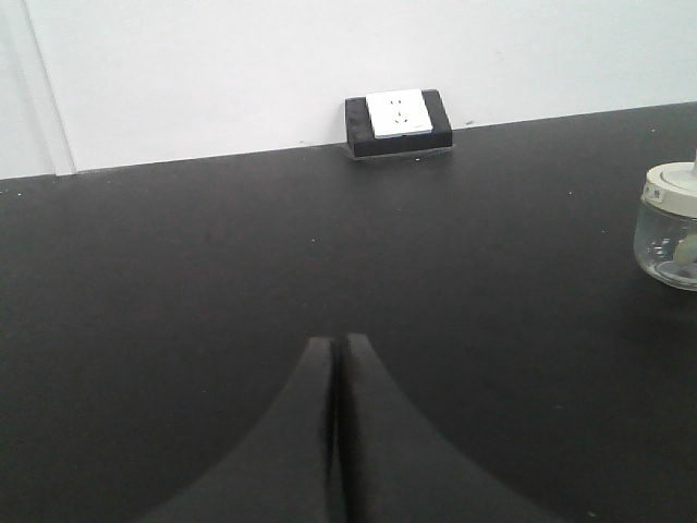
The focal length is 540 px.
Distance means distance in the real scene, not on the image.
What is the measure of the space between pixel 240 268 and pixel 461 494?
0.452 m

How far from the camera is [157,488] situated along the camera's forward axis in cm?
28.8

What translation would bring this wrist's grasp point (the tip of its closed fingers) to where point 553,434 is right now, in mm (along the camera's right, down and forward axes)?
(121, 78, 179)

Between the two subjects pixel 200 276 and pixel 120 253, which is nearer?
pixel 200 276

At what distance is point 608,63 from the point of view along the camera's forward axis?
85.2 centimetres

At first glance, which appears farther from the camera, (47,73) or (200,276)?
(47,73)

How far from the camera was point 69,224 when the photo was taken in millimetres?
634

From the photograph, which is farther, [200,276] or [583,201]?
[583,201]

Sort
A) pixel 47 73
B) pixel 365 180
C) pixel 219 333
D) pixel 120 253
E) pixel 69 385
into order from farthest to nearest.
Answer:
pixel 47 73
pixel 365 180
pixel 120 253
pixel 219 333
pixel 69 385

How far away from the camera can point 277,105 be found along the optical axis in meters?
0.826

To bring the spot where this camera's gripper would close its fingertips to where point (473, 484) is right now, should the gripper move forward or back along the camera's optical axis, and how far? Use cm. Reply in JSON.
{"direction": "back", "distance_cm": 5.5}

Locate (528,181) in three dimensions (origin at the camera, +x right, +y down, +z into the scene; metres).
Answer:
(0.231, -0.071, 0.640)

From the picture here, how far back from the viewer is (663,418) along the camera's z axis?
0.989 feet

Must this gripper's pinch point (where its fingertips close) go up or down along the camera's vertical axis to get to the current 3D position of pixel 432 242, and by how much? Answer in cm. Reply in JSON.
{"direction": "up", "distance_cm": 2.8}

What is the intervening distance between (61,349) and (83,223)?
0.263 metres

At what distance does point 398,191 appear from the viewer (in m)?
0.650

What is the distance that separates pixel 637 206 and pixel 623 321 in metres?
0.222

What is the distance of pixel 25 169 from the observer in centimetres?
82.2

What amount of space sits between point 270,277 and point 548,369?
0.801 feet

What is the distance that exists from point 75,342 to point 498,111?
27.98 inches

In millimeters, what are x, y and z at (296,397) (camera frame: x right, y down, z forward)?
(-6, 26, 88)

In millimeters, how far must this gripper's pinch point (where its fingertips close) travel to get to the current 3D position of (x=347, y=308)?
309

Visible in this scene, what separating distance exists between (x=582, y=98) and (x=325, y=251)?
1.951ft

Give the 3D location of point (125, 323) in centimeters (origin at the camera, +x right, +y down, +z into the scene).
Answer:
(-17.0, 6.7, 43.5)

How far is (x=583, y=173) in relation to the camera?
2.121 ft

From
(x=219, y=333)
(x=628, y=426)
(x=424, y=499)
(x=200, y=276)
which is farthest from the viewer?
(x=200, y=276)

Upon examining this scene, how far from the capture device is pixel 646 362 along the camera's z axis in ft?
1.126
